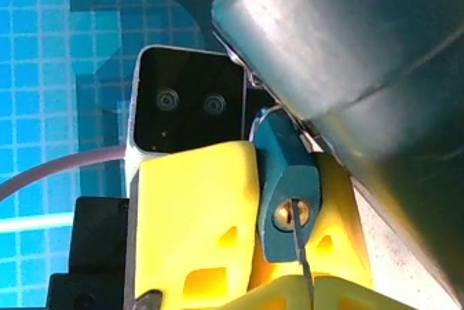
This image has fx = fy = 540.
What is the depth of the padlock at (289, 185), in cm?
11.9
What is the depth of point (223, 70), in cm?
21.2
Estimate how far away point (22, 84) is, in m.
0.71
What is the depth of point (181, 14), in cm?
77.2
